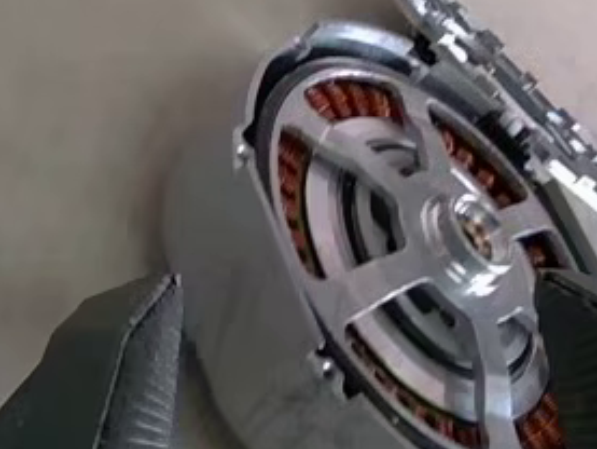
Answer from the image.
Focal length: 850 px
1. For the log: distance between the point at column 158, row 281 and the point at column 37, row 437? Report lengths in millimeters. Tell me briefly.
Just about 42 millimetres.
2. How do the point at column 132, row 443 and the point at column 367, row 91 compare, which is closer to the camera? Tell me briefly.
I'd say the point at column 132, row 443.
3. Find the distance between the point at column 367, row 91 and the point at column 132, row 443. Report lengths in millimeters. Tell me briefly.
85 millimetres or so.
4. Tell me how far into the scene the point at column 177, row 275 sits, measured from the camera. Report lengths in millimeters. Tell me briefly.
Looks like 119 millimetres.
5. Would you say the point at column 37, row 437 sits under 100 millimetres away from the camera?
yes
